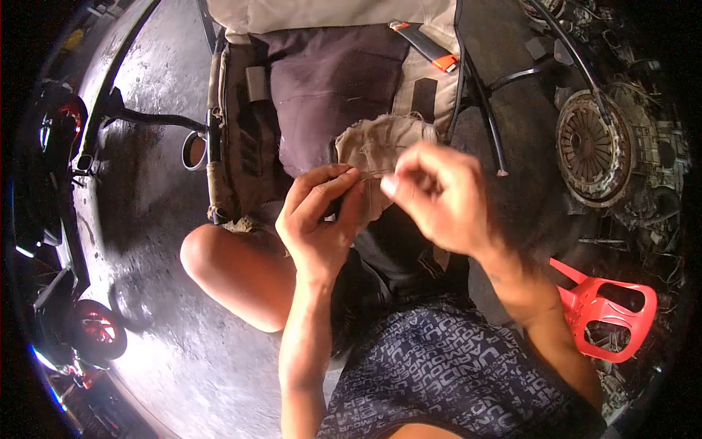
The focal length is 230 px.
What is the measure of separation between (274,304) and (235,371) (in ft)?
3.161

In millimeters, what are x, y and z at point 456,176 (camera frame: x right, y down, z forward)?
(84, -40, 171)

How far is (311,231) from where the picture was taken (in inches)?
8.07

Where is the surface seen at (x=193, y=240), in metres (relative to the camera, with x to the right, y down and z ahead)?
(-0.228, 0.022, 0.257)

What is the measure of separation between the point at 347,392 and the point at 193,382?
4.415 ft

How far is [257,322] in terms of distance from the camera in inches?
11.97

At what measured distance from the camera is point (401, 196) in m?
0.198

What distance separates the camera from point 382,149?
0.252 metres

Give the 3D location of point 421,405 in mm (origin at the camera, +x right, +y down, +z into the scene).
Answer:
(71, 191, 173)

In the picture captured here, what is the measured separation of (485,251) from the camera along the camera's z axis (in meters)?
0.189

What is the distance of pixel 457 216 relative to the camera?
0.174m

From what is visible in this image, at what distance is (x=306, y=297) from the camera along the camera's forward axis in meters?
0.257

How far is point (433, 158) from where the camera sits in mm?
180

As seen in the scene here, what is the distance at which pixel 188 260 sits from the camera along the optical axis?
0.820 ft
